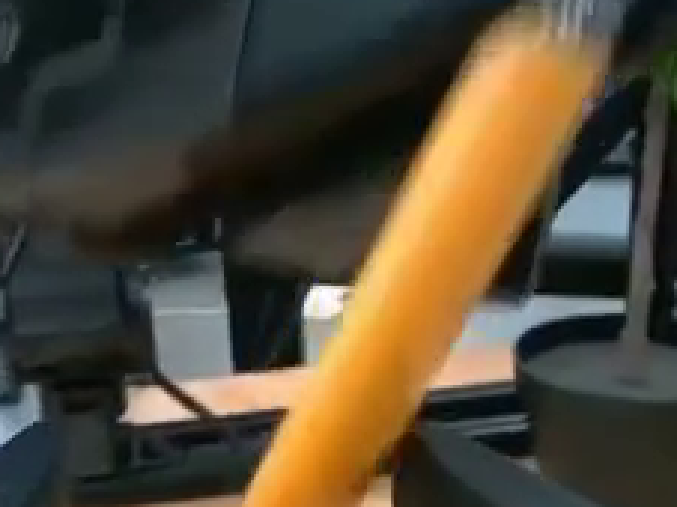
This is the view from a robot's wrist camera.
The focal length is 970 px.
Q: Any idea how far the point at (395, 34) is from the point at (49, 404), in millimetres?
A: roughly 529 mm
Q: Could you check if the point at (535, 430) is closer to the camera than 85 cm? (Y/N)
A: Y
